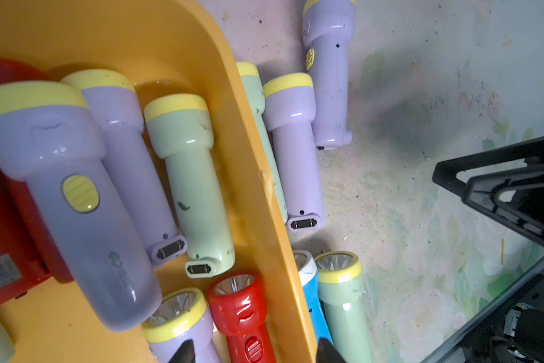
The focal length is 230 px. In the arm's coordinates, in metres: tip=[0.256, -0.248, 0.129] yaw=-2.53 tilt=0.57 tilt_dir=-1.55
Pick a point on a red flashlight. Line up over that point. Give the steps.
Red flashlight: pixel (236, 295)
Where the gripper would land: (212, 273)
Offset right in the image: about 0.011 m
Offset up in the image: about -0.007 m
Image right, in the arm's axes = (cos(yaw), sin(yaw)) = (cos(-2.53), sin(-2.53)) = (-0.819, -0.574)
Image up, in the arm's axes = (-sin(yaw), cos(yaw)) = (0.574, -0.819)
Move = offset right * image right + offset up * image up = 0.011 * (-0.819, -0.574) + (-0.007) * (0.574, -0.819) = (-0.013, -0.001) m
Goal = tip + move = (0.256, -0.248) + (-0.013, -0.001) = (0.243, -0.249) m
Distance to move = sqrt((-0.013)^2 + (-0.001)^2) = 0.013 m
Lined up before moving (within 0.02 m)? 0.013 < 0.02, so yes
